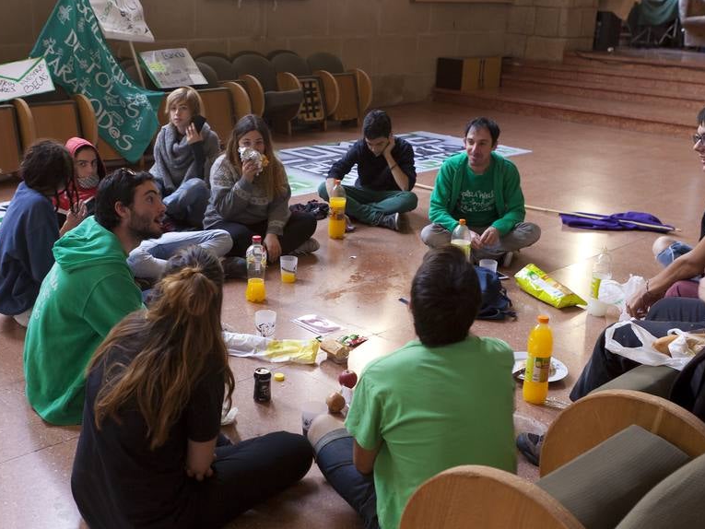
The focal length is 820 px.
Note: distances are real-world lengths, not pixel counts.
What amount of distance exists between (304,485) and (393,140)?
338cm

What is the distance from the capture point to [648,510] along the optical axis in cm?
153

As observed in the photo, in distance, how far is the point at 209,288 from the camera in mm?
2138

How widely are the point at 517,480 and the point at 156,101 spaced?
6.31m

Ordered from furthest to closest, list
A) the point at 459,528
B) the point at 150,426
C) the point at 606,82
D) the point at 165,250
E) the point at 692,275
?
the point at 606,82 > the point at 165,250 > the point at 692,275 > the point at 150,426 > the point at 459,528

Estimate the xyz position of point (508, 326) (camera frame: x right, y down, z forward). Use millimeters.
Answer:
(769, 307, 4196)

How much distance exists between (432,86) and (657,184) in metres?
5.19

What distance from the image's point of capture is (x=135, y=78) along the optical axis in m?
7.68

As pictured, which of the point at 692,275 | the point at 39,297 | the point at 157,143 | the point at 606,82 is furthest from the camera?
the point at 606,82

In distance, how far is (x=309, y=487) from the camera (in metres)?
2.75

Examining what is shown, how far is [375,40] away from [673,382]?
8970mm

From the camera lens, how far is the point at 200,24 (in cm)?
872

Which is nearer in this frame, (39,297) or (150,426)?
(150,426)

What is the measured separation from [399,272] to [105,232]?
7.73ft

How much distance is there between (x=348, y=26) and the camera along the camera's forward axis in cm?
1036

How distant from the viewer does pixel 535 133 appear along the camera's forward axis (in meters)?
9.75

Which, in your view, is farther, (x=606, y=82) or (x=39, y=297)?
(x=606, y=82)

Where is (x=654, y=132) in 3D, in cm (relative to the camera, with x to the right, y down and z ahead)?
(355, -157, 1001)

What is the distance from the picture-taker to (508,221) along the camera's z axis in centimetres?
492

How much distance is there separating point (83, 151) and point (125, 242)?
1.61 m

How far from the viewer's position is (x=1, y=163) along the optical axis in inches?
251

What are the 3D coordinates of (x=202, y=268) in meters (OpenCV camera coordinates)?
(-0.41, 0.01, 2.22)

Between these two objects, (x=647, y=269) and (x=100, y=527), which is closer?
(x=100, y=527)
